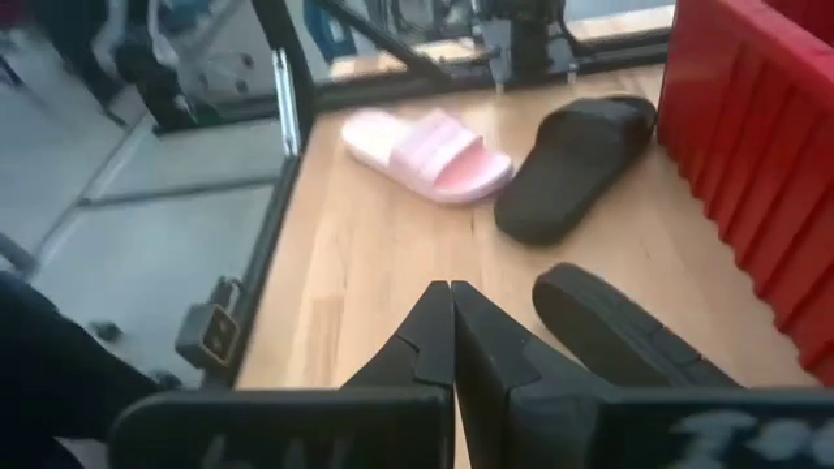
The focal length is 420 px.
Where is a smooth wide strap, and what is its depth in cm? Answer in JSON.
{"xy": [438, 141], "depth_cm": 50.3}
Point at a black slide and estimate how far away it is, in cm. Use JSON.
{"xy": [594, 134], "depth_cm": 46.9}
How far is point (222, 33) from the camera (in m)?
3.60
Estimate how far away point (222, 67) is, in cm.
311.6
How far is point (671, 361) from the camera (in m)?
0.25
